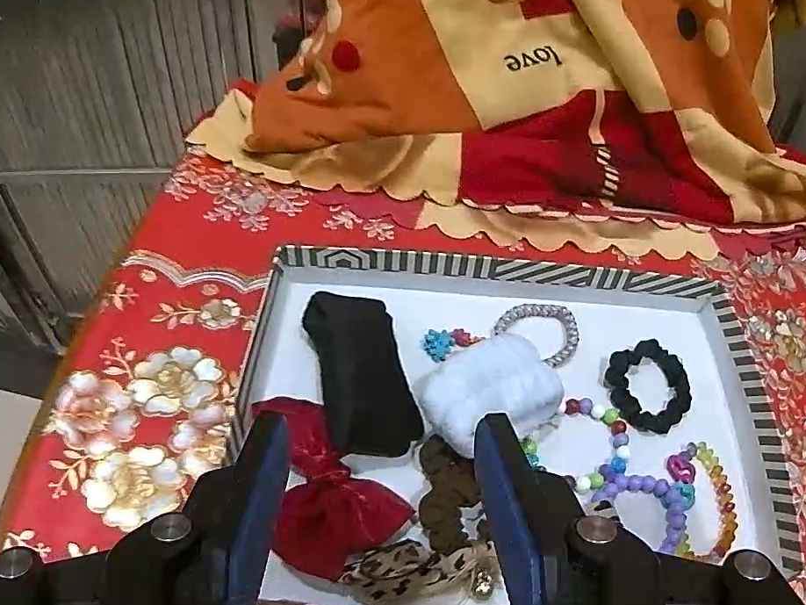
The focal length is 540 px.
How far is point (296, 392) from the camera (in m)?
0.330
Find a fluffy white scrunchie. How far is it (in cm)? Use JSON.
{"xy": [500, 374], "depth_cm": 28.4}
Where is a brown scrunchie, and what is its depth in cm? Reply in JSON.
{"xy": [447, 469], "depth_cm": 28.0}
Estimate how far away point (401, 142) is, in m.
0.463
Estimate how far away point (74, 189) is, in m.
0.901
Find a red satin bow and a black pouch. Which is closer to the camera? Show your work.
Red satin bow: pixel (334, 516), depth: about 25.7 cm
Black pouch: pixel (374, 417), depth: about 28.2 cm
Comparison: 25.7 < 28.2
Answer: red satin bow
